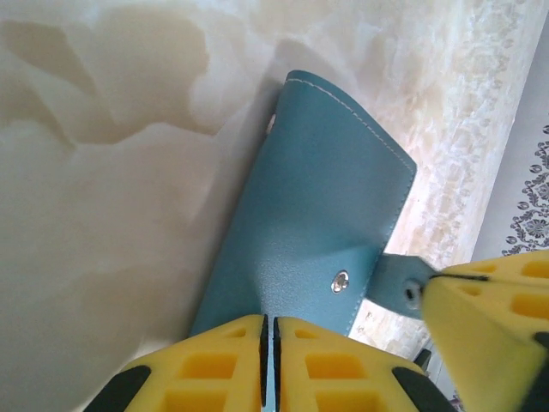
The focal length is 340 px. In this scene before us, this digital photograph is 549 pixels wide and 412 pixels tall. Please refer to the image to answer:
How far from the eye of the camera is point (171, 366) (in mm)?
64

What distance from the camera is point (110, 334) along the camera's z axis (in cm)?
8.1

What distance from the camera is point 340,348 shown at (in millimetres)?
71

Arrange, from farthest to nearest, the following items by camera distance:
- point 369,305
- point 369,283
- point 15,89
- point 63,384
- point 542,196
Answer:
1. point 542,196
2. point 369,305
3. point 369,283
4. point 63,384
5. point 15,89

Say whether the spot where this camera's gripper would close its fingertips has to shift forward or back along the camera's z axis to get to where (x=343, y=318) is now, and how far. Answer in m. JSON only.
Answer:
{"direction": "forward", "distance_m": 0.036}

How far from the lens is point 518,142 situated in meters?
0.515

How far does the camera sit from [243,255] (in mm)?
92

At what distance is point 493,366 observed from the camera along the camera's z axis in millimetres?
77

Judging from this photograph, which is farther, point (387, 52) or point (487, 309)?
point (387, 52)

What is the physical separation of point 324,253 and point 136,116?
0.070 m

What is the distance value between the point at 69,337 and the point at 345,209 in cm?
8.4

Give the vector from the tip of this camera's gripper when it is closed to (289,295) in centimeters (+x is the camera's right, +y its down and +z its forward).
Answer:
(0.6, -0.7, 1.1)

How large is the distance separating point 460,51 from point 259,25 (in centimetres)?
19.2

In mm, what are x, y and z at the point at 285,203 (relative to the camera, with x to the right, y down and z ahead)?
(5, -1, 95)

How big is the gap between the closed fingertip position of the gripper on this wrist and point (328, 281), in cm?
3.2

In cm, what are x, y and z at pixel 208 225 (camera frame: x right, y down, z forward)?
(-1.7, 0.5, 9.5)

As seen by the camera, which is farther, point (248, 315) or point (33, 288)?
point (248, 315)

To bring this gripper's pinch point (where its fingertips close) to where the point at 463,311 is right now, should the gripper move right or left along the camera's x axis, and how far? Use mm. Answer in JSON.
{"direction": "right", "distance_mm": 51}

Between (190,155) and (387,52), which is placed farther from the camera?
(387,52)

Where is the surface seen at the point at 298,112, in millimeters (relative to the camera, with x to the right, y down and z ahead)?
(8, -26, 90)

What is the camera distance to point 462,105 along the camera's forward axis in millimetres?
261

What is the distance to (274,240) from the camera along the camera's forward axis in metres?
0.096

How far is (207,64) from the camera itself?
0.264ft

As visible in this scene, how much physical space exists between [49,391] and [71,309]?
20mm

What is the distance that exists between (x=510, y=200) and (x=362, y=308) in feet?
1.517

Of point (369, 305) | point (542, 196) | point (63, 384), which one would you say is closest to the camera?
point (63, 384)
